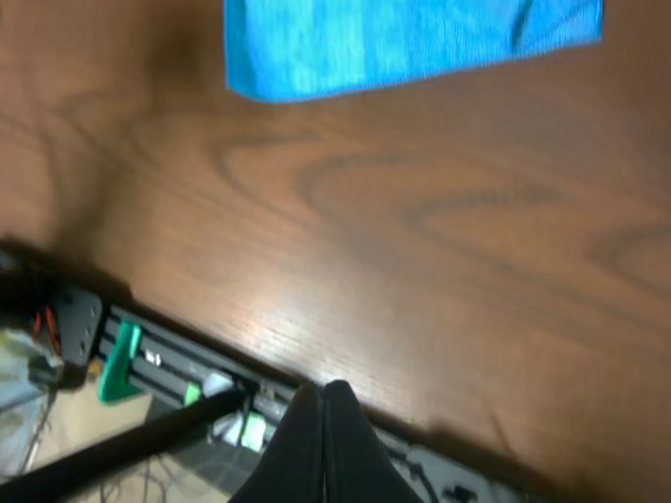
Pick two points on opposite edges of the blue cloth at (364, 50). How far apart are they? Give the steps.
True size: about 26.6 cm
Endpoints: (227, 50), (548, 50)
Size in pixels = 548 - 227 = 321 px
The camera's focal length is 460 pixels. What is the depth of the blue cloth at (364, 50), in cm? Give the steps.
Distance from the camera = focal length * true size / size in pixels = 460 * 26.6 / 321 = 38.1 cm
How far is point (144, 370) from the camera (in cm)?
41.6
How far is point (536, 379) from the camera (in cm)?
32.1
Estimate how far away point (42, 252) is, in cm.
49.7
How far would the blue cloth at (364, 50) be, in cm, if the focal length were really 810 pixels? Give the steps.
Distance from the camera = focal length * true size / size in pixels = 810 * 26.6 / 321 = 67.1 cm
